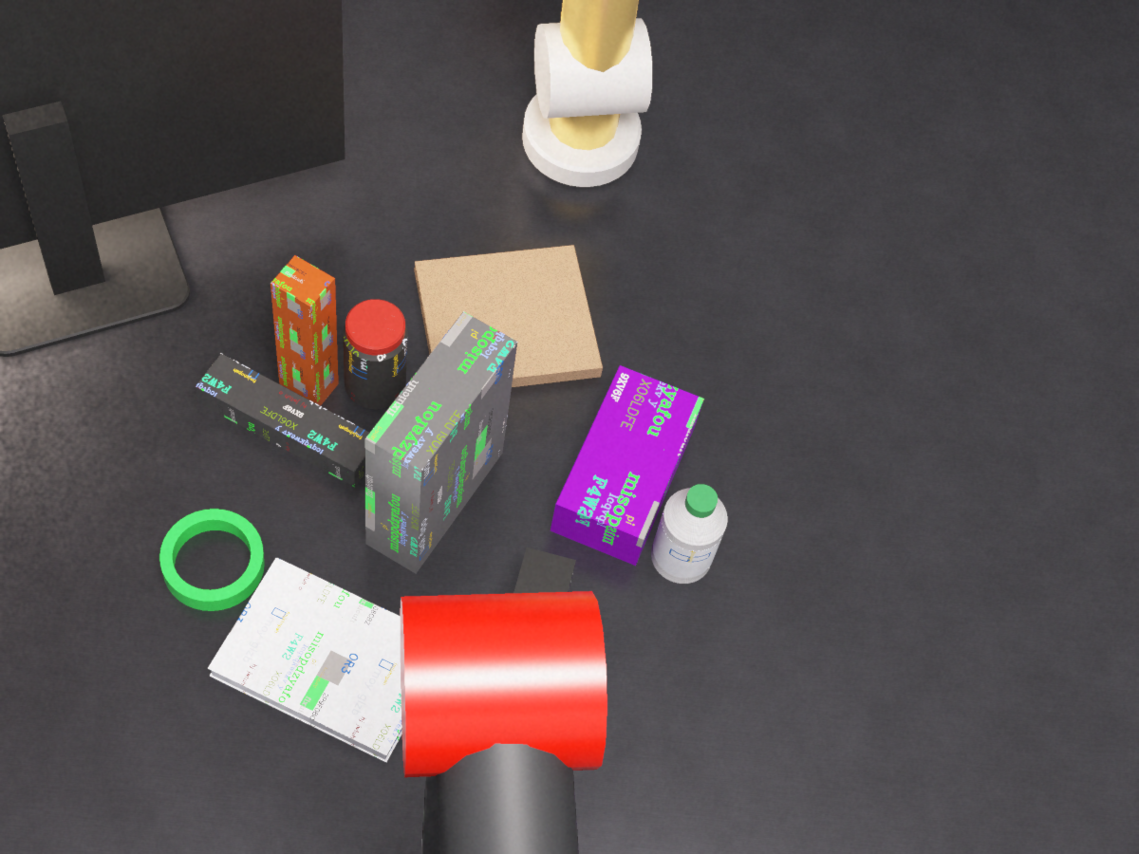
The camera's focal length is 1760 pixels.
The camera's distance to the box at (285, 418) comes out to 1.79 metres.
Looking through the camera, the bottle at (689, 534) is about 1.70 metres away.
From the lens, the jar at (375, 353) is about 1.75 metres away.
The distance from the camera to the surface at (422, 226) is 1.97 metres.
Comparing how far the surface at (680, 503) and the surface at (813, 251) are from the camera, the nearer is the surface at (680, 503).
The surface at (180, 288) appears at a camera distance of 1.88 metres.
